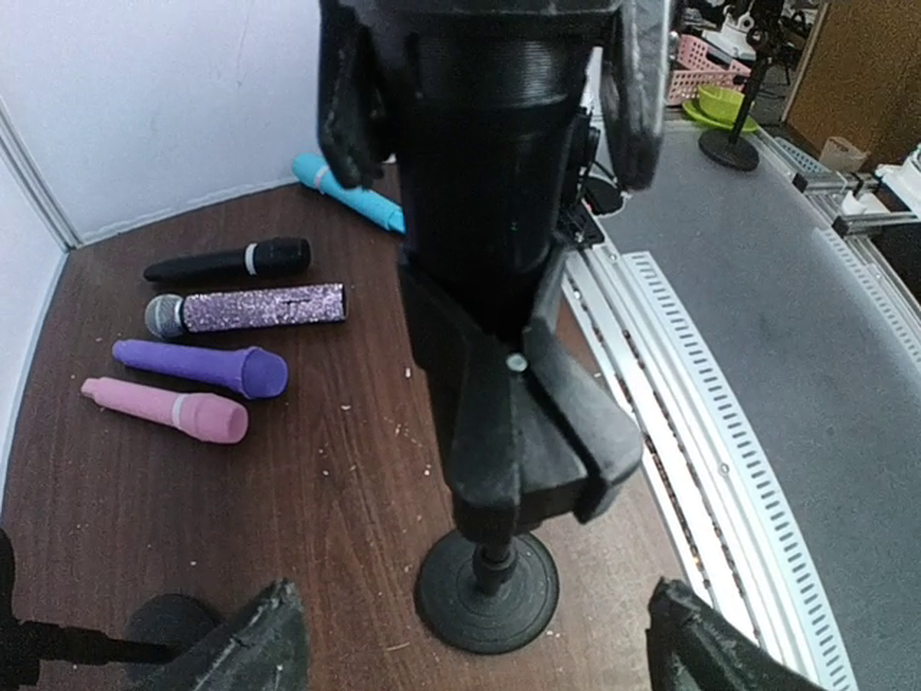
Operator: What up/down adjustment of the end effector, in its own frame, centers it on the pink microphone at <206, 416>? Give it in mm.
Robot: Down 122mm.
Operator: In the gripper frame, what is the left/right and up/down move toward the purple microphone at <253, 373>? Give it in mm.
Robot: Left 209mm, down 98mm.
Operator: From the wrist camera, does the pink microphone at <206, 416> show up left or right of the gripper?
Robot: Left.
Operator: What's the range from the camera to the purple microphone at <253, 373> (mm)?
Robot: 421mm.
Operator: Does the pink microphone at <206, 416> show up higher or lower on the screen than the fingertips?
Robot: Higher.
